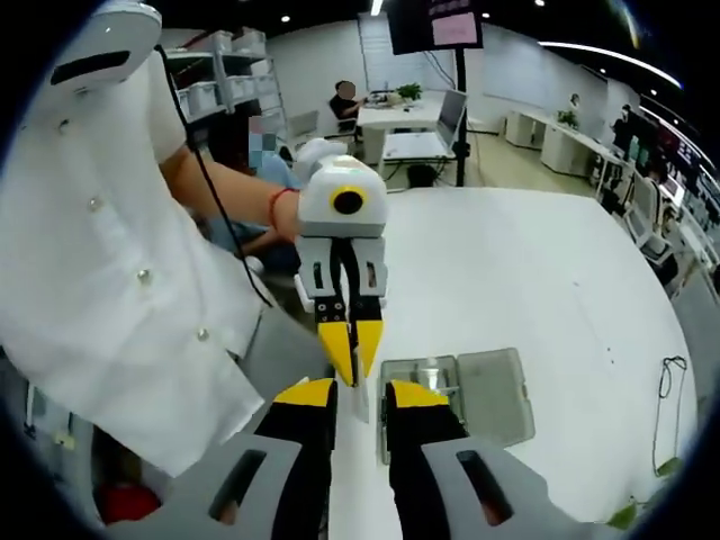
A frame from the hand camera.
Input: Give me the depth of the box located at (457, 404).
A. 29.9cm B. 58.2cm C. 15.3cm D. 7.9cm
Output: A
Input: Please verify whether the lens is less than 8cm from the spot at pixel (343, 208).
A. Yes B. No
Output: B
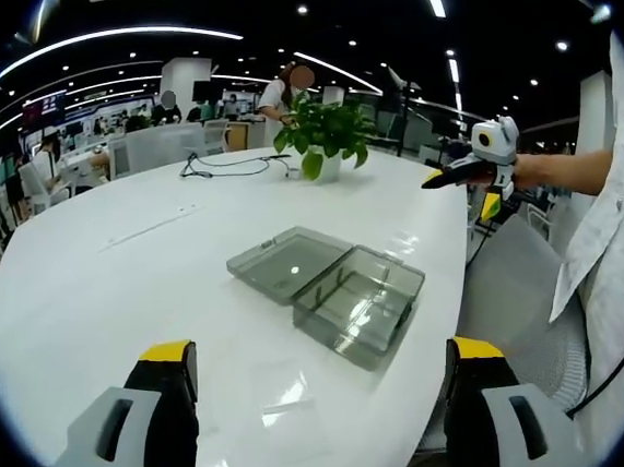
Input: Give me the depth of the flat divider located at (286, 392).
A. 18.3cm B. 40.1cm C. 8.4cm D. 3.8cm
Output: A
Input: Please verify whether the lens is less than 13cm from the box located at (346, 292).
A. Yes B. No
Output: B
